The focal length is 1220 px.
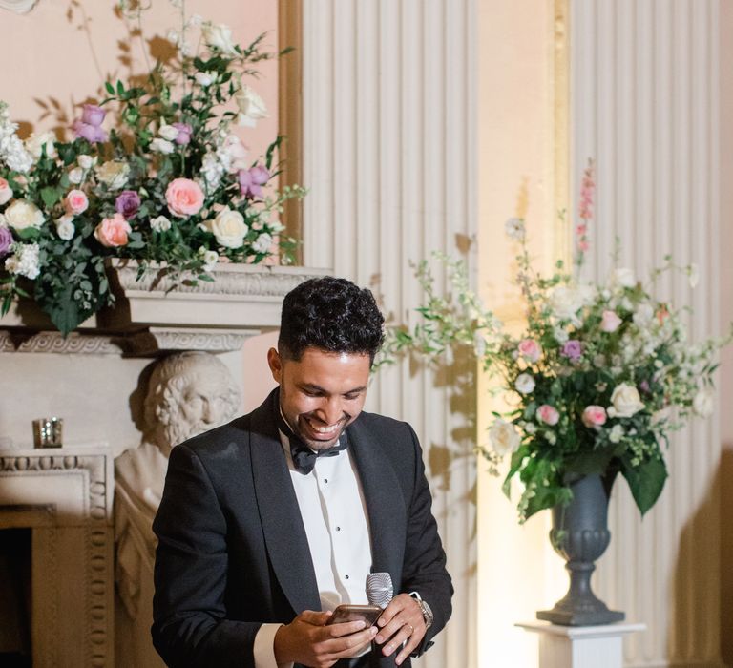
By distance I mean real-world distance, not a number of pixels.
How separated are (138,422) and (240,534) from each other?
1.50 meters

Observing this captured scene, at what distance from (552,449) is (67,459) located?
5.02 feet

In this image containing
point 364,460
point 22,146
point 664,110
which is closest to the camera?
point 364,460

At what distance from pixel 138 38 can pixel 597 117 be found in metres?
1.78

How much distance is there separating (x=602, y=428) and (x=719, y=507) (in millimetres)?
1147

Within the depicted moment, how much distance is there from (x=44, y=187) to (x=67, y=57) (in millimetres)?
730

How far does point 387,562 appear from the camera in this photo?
2268 millimetres

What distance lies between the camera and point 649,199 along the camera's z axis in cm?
471

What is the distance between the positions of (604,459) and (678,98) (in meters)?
1.65

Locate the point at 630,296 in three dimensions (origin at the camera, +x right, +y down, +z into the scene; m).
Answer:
(0.86, -0.12, 3.98)

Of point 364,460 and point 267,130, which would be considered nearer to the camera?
point 364,460

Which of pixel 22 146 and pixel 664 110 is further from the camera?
pixel 664 110

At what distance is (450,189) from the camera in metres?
4.34

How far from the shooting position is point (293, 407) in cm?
214

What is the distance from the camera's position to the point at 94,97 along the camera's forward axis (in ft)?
12.8

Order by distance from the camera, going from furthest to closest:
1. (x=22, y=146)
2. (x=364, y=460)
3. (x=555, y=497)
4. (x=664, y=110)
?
(x=664, y=110)
(x=555, y=497)
(x=22, y=146)
(x=364, y=460)

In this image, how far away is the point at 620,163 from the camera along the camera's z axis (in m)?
4.69

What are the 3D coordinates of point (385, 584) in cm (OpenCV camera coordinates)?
(3, 43, 207)

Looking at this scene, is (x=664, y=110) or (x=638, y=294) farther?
(x=664, y=110)

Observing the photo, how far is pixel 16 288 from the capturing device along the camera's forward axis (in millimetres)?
3211

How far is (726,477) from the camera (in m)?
4.81

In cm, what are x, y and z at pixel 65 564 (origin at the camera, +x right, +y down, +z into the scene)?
(-86, 66, 348)

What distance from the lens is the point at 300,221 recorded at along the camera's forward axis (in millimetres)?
4129
